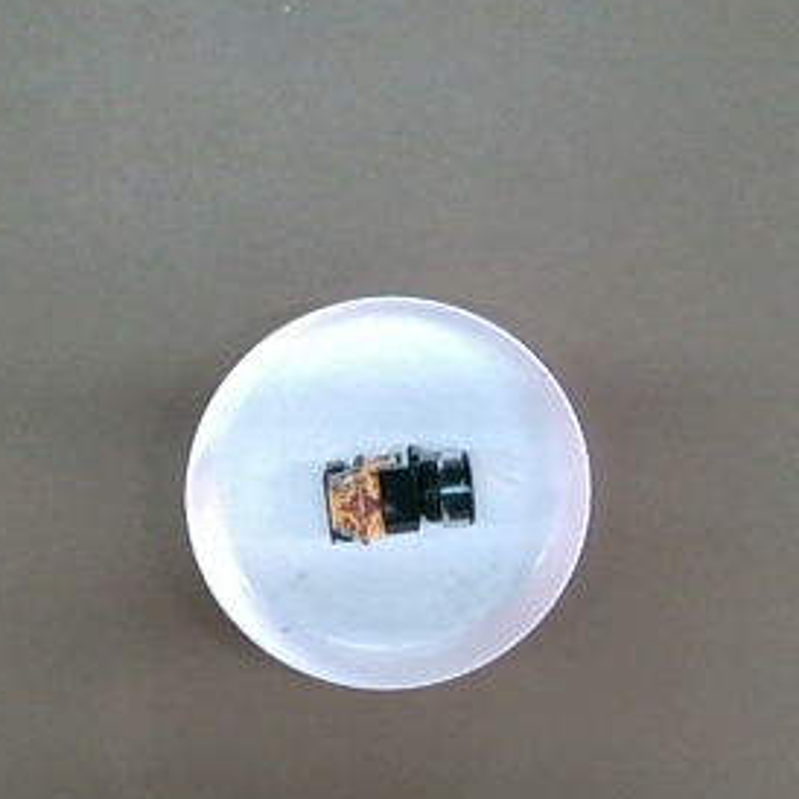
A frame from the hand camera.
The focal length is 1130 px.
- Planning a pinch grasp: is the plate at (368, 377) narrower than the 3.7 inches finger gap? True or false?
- false
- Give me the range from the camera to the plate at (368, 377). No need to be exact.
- The camera is 20 inches from the plate at (368, 377).
